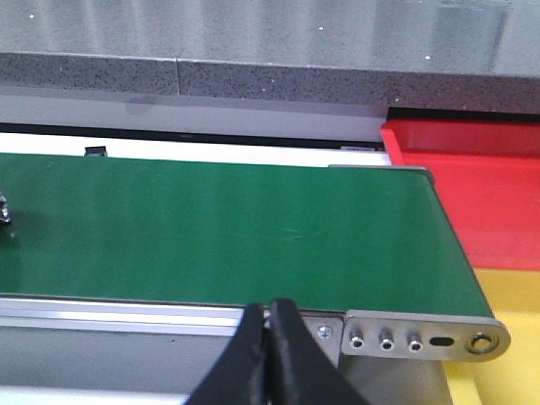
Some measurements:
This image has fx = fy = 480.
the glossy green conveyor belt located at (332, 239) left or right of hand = right
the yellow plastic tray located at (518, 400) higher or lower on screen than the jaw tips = lower
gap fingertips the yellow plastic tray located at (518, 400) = 22.8 cm
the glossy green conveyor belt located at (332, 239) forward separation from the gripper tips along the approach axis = 16.7 cm
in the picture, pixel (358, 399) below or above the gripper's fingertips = below
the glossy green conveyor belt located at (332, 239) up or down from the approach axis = down
